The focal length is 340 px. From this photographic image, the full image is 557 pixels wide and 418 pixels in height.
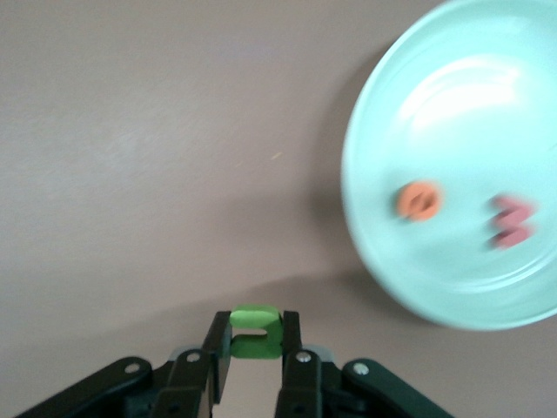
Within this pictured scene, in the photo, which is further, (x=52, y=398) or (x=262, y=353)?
(x=262, y=353)

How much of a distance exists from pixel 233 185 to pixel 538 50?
0.676 feet

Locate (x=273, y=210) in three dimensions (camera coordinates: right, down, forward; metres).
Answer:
(-0.004, 0.000, 0.217)

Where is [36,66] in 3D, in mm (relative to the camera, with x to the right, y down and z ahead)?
(-144, -85, 197)

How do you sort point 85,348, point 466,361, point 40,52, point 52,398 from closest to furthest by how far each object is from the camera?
point 52,398
point 40,52
point 85,348
point 466,361

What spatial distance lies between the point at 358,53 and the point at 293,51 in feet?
0.133

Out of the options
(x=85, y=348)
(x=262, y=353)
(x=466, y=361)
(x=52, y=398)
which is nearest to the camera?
(x=52, y=398)

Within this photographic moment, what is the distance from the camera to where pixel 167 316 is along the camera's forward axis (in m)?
0.220

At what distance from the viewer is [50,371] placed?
0.714 ft

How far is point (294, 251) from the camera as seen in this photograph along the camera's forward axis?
0.725ft

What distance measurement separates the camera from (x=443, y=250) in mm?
222

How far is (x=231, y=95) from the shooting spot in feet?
0.680

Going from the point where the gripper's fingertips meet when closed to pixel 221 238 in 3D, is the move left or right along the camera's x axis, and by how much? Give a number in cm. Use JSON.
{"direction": "left", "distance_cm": 2.7}

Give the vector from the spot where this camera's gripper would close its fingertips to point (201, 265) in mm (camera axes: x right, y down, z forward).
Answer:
(-40, -24, 54)

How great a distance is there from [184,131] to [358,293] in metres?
0.154

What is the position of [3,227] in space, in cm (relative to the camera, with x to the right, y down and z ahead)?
(-17.1, 1.1, 20.5)

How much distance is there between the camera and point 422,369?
0.783 ft

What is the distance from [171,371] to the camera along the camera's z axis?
0.384 ft

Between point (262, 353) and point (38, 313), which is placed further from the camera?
point (38, 313)

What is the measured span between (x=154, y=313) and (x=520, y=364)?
10.36 inches

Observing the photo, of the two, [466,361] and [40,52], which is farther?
[466,361]

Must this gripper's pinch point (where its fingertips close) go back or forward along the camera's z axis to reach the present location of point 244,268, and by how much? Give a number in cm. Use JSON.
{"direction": "forward", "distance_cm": 5.6}

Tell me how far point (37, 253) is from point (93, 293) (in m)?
0.041

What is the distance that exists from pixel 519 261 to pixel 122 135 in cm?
27.3

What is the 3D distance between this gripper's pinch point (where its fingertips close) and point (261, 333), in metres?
0.009

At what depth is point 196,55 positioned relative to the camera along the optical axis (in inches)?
7.99

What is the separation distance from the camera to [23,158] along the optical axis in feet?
0.662
